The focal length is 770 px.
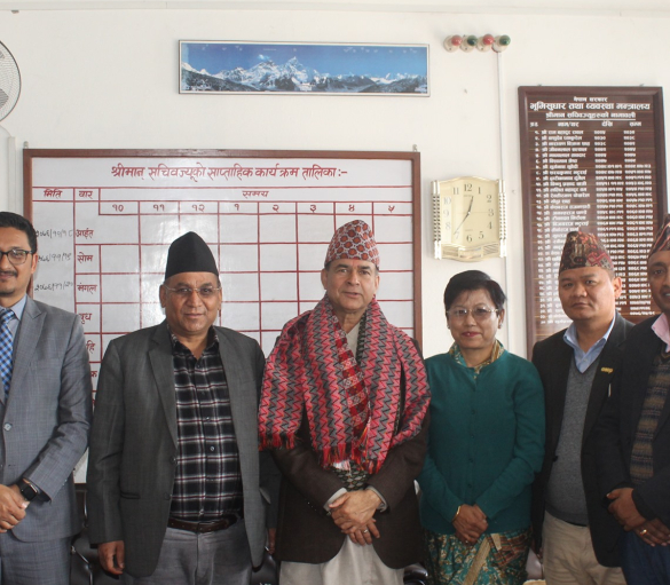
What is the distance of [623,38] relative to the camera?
3799mm

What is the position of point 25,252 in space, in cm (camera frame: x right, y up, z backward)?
(-100, 13, -250)

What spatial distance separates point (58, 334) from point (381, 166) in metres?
1.78

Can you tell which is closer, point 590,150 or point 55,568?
point 55,568

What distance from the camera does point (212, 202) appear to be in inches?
143

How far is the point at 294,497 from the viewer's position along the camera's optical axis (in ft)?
8.14

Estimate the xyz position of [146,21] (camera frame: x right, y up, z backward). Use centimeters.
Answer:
(-89, 128, -362)

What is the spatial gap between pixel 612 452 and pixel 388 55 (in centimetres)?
219

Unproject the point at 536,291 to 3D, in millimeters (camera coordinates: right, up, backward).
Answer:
(984, 6, -3713)

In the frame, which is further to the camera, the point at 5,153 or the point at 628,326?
the point at 5,153

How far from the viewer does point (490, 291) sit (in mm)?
2547

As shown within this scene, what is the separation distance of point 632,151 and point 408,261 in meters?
1.26

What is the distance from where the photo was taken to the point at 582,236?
2.63 meters

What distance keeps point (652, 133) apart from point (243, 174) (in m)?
2.04

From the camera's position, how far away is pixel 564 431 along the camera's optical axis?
252 centimetres

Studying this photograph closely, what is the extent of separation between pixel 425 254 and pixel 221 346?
4.80 ft

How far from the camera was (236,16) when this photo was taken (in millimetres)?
3643

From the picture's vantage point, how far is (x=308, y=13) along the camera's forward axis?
367 cm

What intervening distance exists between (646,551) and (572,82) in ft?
7.68

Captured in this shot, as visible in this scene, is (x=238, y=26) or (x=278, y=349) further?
(x=238, y=26)

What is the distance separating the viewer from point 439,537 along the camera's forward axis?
2516 mm
